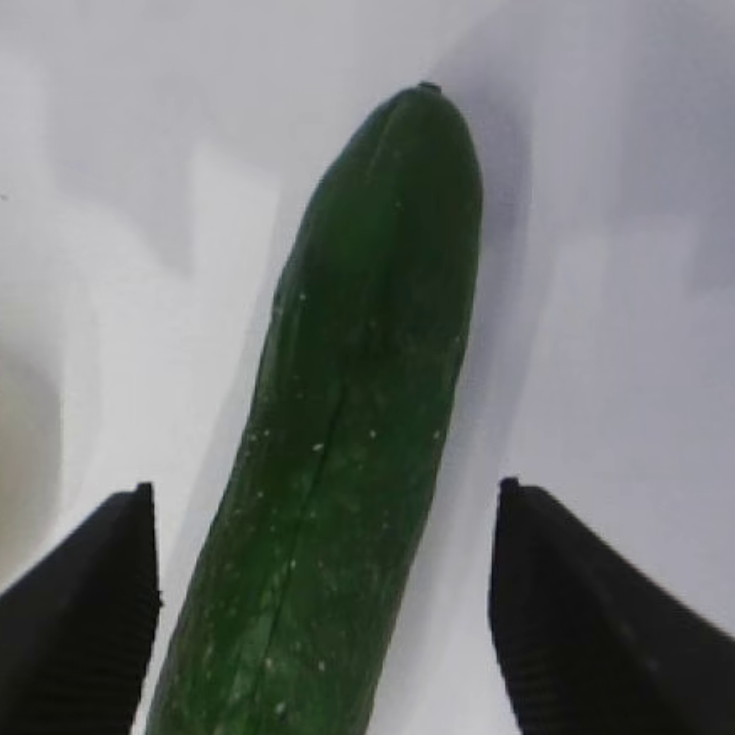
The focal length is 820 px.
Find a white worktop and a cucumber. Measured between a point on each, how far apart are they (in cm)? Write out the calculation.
White worktop: pixel (693, 252), depth ≈ 17.9 cm
Cucumber: pixel (341, 502), depth ≈ 14.9 cm
Difference in the image plane ≈ 9.1 cm
Depth difference = 17.9 − 14.9 = 3.0 cm
Straight-line distance = √(difference in the image plane² + depth difference²) = √(9.1² + 3.0²) = 9.6 cm
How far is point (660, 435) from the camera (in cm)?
18.3
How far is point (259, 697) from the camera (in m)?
0.146
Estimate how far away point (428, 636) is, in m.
0.190
